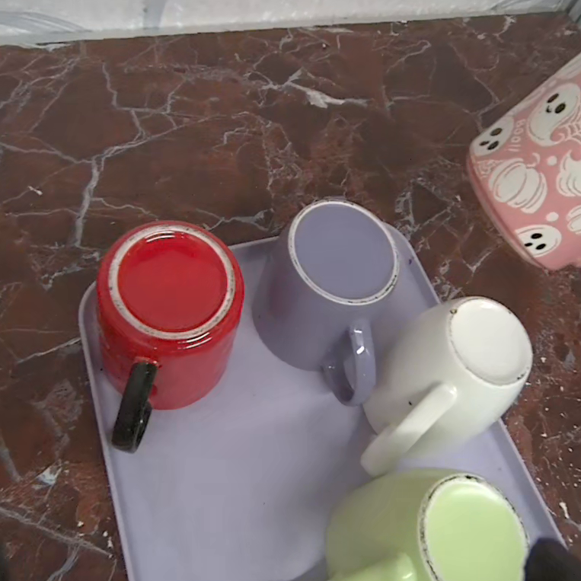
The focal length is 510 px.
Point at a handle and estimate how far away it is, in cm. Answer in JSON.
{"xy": [388, 578], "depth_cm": 23.7}
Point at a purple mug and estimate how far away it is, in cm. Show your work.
Location: (332, 273)
Opposite edges: (308, 369), (346, 201)
Apparent size = sqrt((346 - 308)^2 + (369 - 201)^2) = 172 px
Actual size: about 11.1 cm
Depth = focal length * actual size / apparent size = 510 * 11.1 / 172 = 32.9 cm
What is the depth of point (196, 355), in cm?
28.0
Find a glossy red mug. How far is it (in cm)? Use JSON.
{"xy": [170, 279], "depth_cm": 28.9}
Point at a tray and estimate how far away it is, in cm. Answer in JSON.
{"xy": [236, 480], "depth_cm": 32.8}
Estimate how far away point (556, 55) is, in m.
0.652
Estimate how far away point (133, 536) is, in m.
0.300
